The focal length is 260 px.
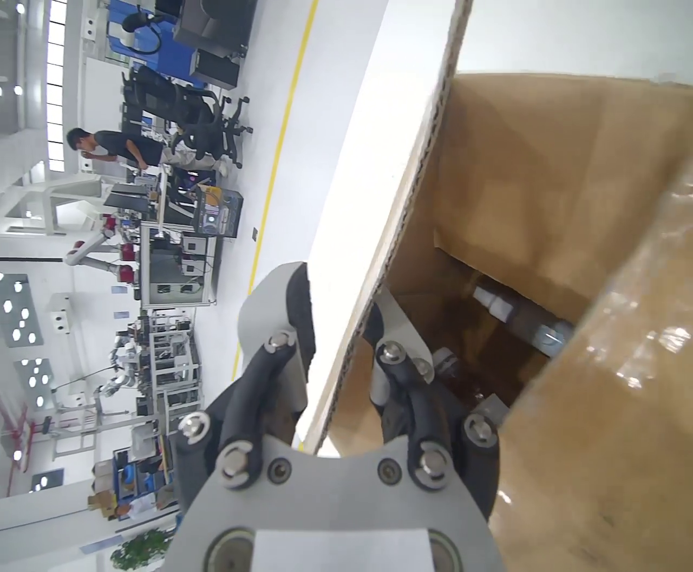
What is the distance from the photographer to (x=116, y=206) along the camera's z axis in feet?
8.244

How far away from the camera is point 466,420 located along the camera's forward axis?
2.76 inches

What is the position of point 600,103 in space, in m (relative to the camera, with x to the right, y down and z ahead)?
(0.113, -0.079, 0.098)

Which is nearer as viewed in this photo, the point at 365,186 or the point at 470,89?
the point at 470,89

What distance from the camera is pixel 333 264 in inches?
19.73

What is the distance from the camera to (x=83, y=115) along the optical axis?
4679 millimetres

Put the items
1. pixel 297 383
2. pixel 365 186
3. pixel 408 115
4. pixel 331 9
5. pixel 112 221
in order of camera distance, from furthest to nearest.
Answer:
pixel 112 221
pixel 331 9
pixel 365 186
pixel 408 115
pixel 297 383

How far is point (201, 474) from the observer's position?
0.206ft

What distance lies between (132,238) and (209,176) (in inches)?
51.67

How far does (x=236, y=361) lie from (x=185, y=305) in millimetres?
1247

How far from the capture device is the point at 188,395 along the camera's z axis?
4724 millimetres

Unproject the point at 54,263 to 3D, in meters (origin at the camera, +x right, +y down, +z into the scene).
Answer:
(-5.906, -0.523, 4.997)

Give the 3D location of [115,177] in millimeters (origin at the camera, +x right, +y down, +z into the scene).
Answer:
(-4846, -2413, 5346)

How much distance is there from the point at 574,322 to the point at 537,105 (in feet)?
0.393

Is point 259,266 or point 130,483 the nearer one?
point 259,266

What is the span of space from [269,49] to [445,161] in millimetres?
3037

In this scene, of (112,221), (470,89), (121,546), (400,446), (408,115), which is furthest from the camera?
(121,546)

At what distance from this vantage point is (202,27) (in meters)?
2.446

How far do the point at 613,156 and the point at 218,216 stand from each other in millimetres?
3070

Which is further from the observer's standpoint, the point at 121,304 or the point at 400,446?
the point at 121,304

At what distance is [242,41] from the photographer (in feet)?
8.851

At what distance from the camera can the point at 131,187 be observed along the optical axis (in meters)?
2.942

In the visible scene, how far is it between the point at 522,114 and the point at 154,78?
3191 millimetres
